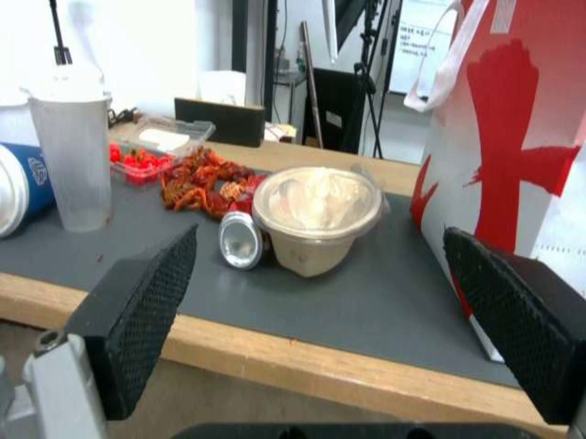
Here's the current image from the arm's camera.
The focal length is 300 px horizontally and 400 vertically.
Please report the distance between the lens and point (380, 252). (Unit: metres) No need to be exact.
Depth: 0.43 metres.
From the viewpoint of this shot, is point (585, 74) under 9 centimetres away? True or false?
false
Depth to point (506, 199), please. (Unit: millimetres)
Its depth is about 273 millimetres.
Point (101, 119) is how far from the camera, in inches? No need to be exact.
Approximately 14 inches.
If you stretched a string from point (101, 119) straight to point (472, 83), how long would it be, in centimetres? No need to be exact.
Estimated: 44 centimetres.
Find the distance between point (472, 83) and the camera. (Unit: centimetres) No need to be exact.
Its depth is about 33 centimetres.
